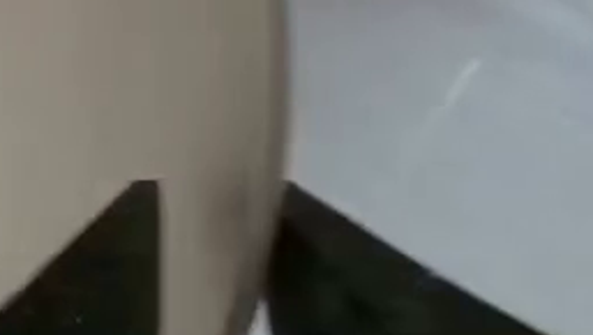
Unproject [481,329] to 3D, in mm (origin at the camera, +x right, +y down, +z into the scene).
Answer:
(15, 13, 68)

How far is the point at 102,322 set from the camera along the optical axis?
64 millimetres

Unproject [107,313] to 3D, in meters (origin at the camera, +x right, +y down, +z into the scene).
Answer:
(-0.017, 0.013, 0.066)

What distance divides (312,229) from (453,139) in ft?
0.623

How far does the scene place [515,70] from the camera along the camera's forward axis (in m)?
0.256

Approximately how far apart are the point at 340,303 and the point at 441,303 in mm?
14

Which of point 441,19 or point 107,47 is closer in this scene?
point 107,47

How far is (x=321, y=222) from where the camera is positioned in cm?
9.2

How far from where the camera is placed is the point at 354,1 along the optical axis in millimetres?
265

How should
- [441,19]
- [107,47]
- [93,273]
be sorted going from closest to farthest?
[93,273], [107,47], [441,19]

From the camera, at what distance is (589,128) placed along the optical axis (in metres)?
0.257

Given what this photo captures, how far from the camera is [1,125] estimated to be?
0.132 meters

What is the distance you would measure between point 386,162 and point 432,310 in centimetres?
21.8

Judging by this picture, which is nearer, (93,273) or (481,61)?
(93,273)

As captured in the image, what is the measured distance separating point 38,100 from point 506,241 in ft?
0.648

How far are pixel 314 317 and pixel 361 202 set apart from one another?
20.7 cm

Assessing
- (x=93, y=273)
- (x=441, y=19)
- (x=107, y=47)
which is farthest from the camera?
(x=441, y=19)

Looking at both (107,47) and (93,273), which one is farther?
(107,47)

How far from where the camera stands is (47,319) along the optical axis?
63mm

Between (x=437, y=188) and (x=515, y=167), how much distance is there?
0.028 meters

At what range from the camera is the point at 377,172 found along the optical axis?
0.290 metres

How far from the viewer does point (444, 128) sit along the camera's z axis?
0.273 metres

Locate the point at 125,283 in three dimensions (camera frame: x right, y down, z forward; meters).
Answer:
(-0.017, 0.011, 0.072)
